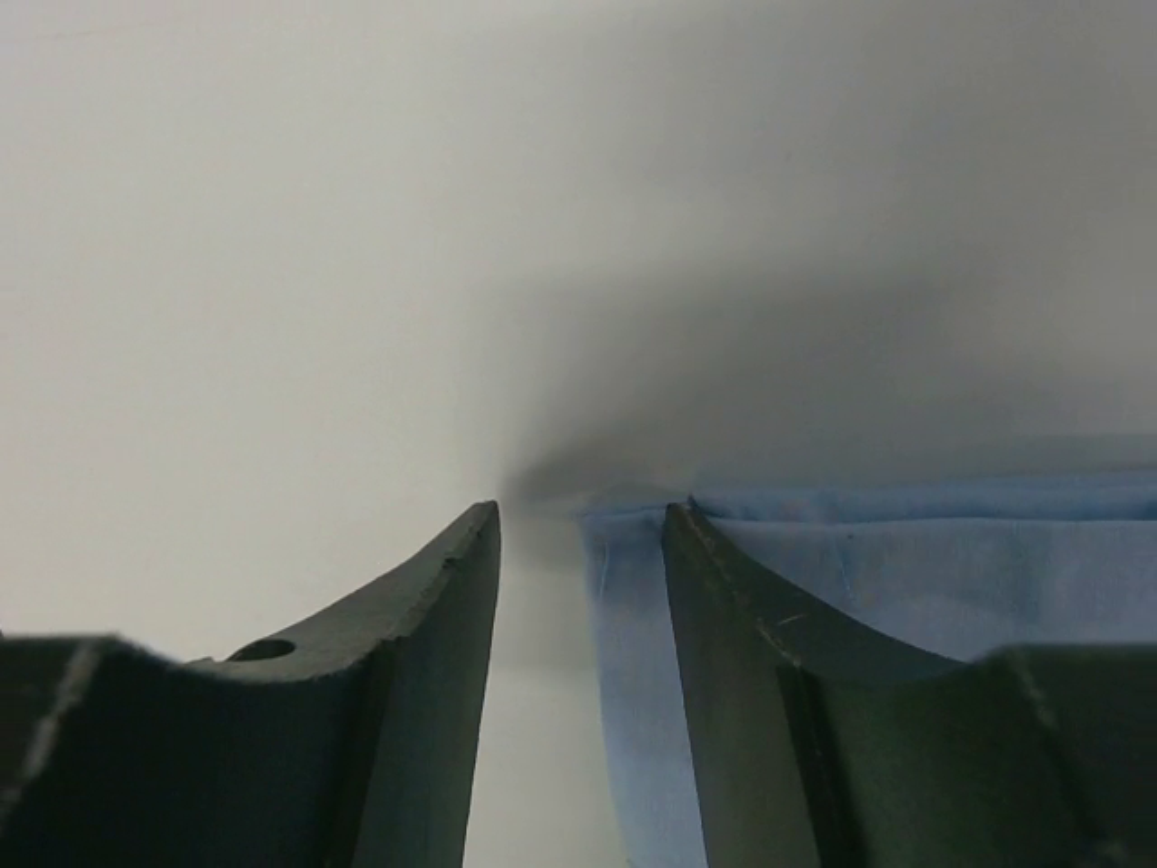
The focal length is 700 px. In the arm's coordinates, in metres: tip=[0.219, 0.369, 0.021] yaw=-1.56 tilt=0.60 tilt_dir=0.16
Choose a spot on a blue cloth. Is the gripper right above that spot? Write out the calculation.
Blue cloth: at (962, 568)
Where the gripper would land: (582, 488)
Error right in the image: about 0.080 m
Error up in the image: about -0.012 m
Image right, in the arm's axes = (cos(yaw), sin(yaw)) = (cos(-1.56), sin(-1.56)) = (0.011, -1.000)
Image up, in the arm's axes = (-sin(yaw), cos(yaw)) = (1.000, 0.011)
Move = error right * image right + error up * image up = 0.080 * (0.011, -1.000) + (-0.012) * (1.000, 0.011) = (-0.011, -0.080) m
New position = tip + move = (0.219, 0.369) + (-0.011, -0.080) = (0.208, 0.289) m
Distance to move = sqrt((-0.011)^2 + (-0.080)^2) = 0.081 m
Lined up (within 0.02 m)? 0.081 >= 0.02, so no
